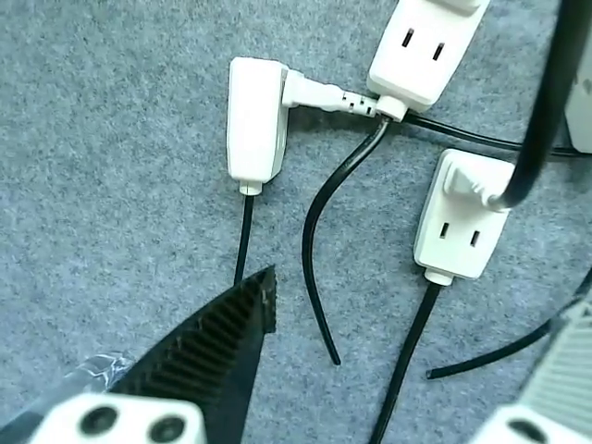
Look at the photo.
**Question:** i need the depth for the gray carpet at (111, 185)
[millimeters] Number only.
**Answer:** 215

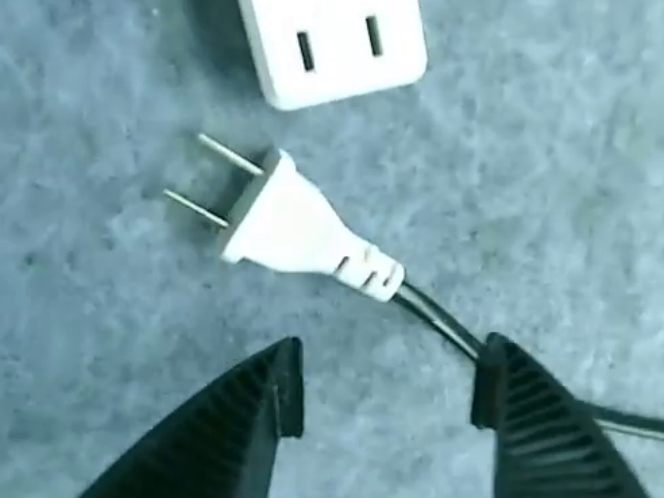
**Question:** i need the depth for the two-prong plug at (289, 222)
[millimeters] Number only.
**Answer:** 123

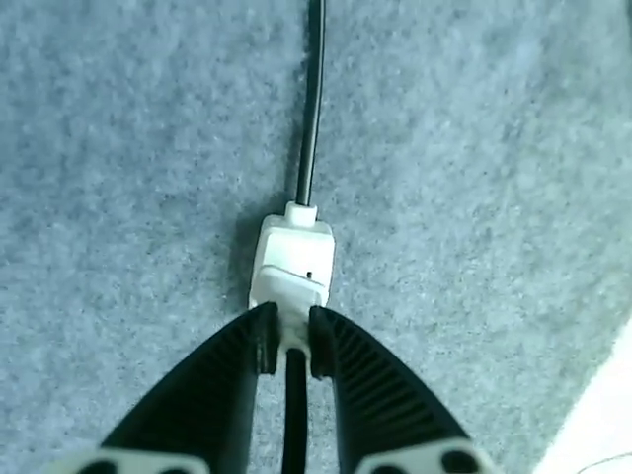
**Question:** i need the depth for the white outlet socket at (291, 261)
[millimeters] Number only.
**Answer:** 162

